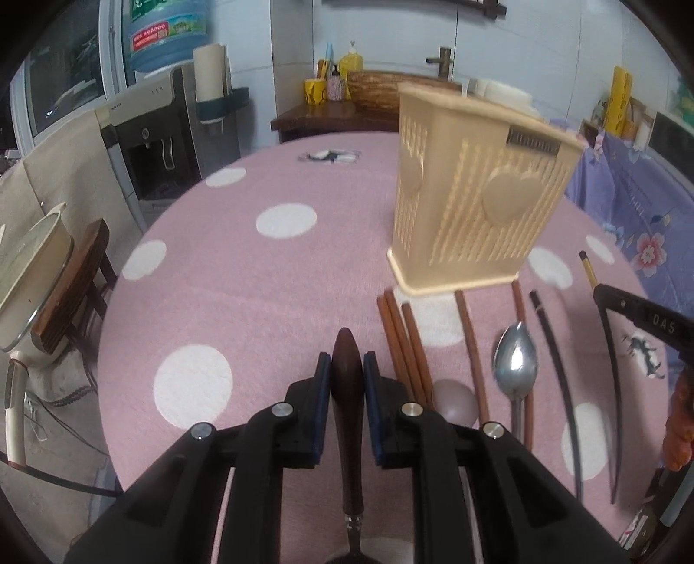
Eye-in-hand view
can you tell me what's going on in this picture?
a gripper is holding a dark utensil over a pink table where chopsticks, spoons and a beige plastic basket sit, with a water dispenser in the background.
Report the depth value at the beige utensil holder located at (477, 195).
Roughly 147 millimeters from the viewpoint.
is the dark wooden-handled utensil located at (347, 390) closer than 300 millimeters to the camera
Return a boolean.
True
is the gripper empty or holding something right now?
it's holding a dark, slim utensil between its fingers.
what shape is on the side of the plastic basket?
there's a heart shape on its side.
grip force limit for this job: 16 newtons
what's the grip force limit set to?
16 newtons
